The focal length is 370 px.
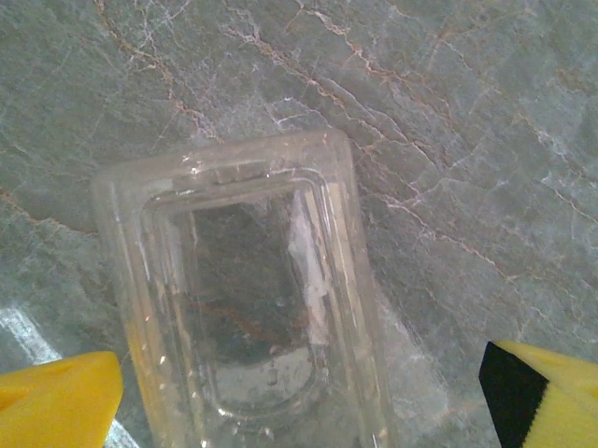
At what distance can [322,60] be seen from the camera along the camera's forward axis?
13.3cm

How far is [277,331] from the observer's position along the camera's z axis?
0.136 m

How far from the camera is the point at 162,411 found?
12.9cm

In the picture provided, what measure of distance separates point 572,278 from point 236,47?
0.170 metres

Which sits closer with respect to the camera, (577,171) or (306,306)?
(306,306)

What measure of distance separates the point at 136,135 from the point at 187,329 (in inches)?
2.69

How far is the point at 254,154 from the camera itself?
0.426 feet

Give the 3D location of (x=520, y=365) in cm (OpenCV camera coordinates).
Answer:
(4.7, 2.9, 7.6)

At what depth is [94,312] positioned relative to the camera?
0.402ft

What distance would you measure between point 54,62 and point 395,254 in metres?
0.135

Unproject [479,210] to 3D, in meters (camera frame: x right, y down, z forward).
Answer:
(0.076, -0.006, 0.150)

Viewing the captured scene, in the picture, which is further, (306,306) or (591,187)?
(591,187)

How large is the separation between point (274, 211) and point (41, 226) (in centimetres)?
7.6

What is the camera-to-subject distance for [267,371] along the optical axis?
0.136 meters

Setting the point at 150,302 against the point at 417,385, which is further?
the point at 417,385

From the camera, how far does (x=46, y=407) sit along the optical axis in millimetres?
70

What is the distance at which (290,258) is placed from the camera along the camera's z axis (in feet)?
0.443
